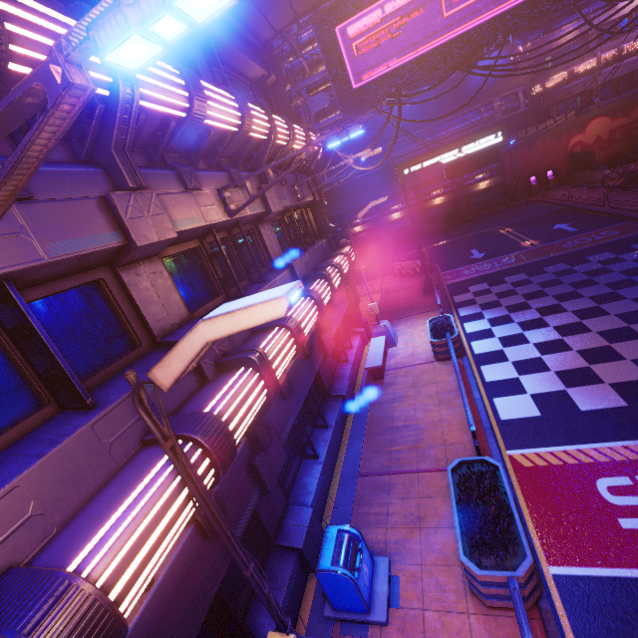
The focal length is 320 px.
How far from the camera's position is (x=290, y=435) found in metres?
8.24

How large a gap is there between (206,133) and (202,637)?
8.54 metres

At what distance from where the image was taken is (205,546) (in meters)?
4.42

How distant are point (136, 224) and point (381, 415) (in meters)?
8.61

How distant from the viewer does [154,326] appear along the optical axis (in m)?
5.00

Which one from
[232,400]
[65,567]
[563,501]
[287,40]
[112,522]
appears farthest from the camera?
[287,40]

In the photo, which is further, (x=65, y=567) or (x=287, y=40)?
(x=287, y=40)

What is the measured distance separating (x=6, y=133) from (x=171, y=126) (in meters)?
3.63

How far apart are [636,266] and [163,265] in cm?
1795

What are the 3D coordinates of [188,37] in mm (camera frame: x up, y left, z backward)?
(7042, 3253, -7977)

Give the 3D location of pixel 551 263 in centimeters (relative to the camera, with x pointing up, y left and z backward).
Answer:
(292, -1228, -1683)

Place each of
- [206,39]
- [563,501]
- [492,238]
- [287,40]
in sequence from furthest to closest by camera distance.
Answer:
[492,238]
[287,40]
[206,39]
[563,501]

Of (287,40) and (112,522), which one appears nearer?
(112,522)

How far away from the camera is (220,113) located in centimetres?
612

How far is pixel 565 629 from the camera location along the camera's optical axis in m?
4.68

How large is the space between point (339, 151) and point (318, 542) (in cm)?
1911

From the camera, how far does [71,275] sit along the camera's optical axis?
4152 millimetres

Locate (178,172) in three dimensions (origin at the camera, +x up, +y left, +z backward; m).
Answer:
(2.63, 2.52, -5.74)

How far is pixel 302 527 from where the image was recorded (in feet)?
21.8

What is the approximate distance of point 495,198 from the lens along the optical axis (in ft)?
121

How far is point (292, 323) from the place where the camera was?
6578 mm

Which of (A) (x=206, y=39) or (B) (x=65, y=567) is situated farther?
(A) (x=206, y=39)

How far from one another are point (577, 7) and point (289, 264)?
18008 mm
